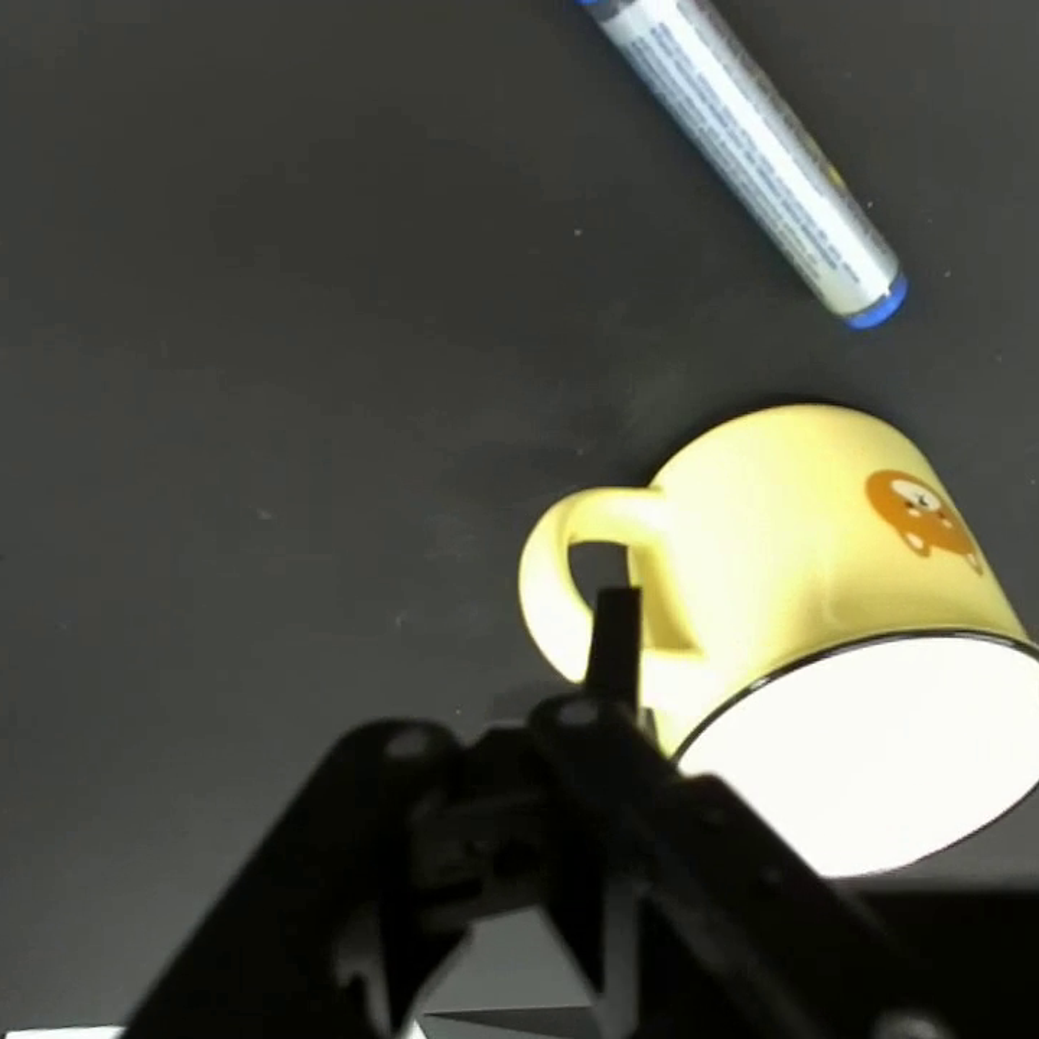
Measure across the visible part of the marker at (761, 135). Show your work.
Actual span ≈ 2.0 cm
Endpoints: (716, 172), (793, 109)
Span in the image = sqrt((793 - 716)^2 + (172 - 109)^2) = 99 px
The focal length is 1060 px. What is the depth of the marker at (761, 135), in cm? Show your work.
Depth = focal length * actual span / span in the image = 1060 * 2.0 / 99 = 21.4 cm
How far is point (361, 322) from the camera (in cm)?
24.2
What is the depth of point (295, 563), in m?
0.289
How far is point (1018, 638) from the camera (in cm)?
21.8
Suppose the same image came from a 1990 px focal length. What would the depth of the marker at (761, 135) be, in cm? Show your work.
Depth = focal length * actual span / span in the image = 1990 * 2.0 / 99 = 40.2 cm
